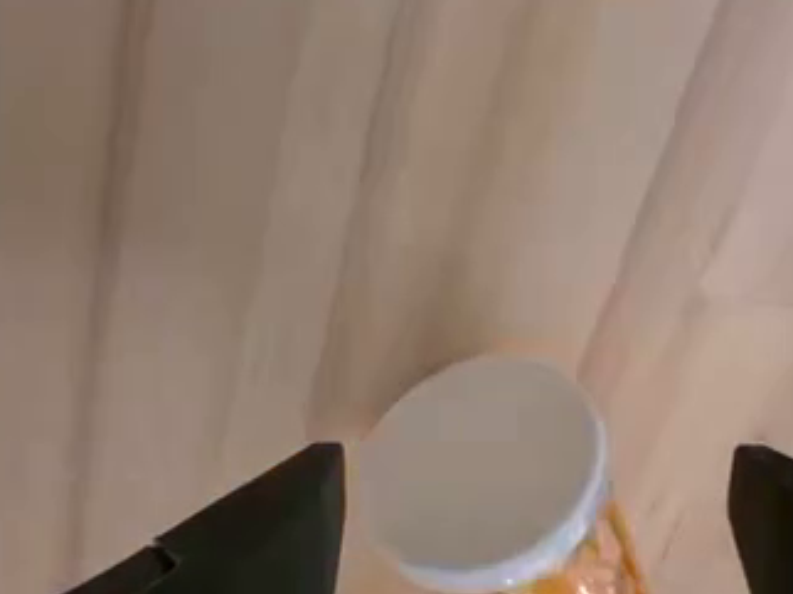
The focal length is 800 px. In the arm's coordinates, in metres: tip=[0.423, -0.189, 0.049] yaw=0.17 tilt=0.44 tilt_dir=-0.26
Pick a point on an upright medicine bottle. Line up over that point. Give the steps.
Upright medicine bottle: at (501, 516)
Spot straight below the gripper: (430, 320)
Gap right in the image ≈ -0.003 m
Gap up in the image ≈ -0.015 m
Image right, in the arm's axes = (cos(yaw), sin(yaw)) = (cos(0.17), sin(0.17)) = (0.986, 0.169)
Image up, in the arm's axes = (-sin(yaw), cos(yaw)) = (-0.169, 0.986)
Move = gap right * image right + gap up * image up = -0.003 * (0.986, 0.169) + (-0.015) * (-0.169, 0.986) = (0.000, -0.015) m
Goal = tip + move = (0.423, -0.189) + (0.000, -0.015) = (0.423, -0.204) m
Length of the move = sqrt(0.000^2 + (-0.015)^2) = 0.015 m
Lined up before the move (within 0.02 m)? 0.015 < 0.02, so yes
